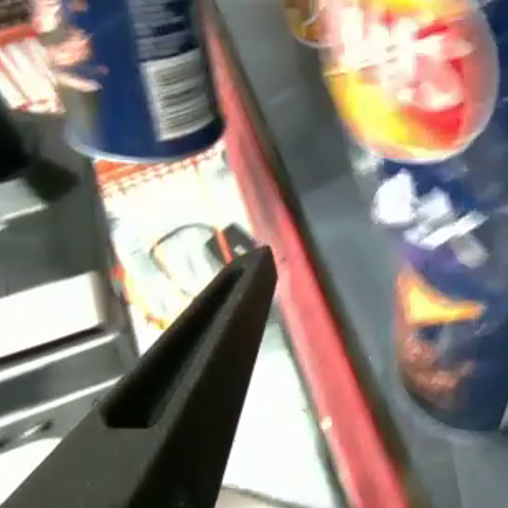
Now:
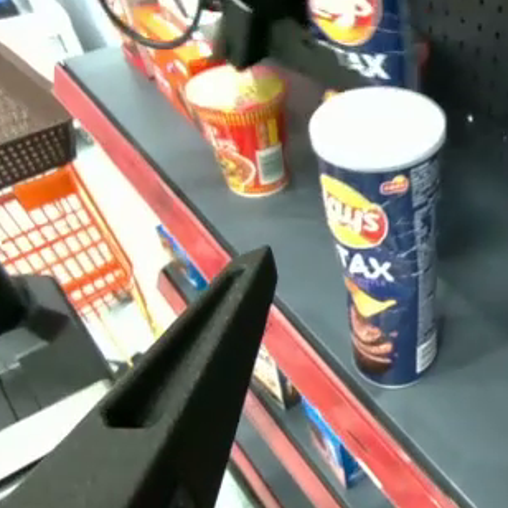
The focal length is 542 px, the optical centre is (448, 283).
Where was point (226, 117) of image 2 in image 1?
out of view
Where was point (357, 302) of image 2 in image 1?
[399, 282]
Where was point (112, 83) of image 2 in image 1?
out of view
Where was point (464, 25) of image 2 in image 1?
out of view
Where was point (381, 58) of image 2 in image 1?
out of view
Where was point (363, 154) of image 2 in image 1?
out of view
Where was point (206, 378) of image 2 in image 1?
on the gripper
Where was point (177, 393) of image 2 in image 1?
on the gripper
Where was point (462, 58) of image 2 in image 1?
out of view
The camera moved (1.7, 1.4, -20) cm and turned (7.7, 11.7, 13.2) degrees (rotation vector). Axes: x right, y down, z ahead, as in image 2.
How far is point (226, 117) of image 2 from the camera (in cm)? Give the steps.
Match in image 1: out of view, so can't triangulate
Depth by eye ~ 48.5 cm
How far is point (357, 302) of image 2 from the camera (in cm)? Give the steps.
Match in image 1: (399, 282)
Lens distortion: small
Corrected for the turn = (399, 282) rotated by (-7.7, -11.7, -13.2) degrees = (293, 381)
Shift in y = 381 - 302 = 79 px
Pixels from centre = 381 - 283 = 98 px
Depth = (focal length * move down - pixels from centre * move ahead) / shift = (542 * 1.4 - 98 * (-20)) / 79 = (758.8 - (-1960)) / 79 = 2718.8 / 79 = 34.4 cm
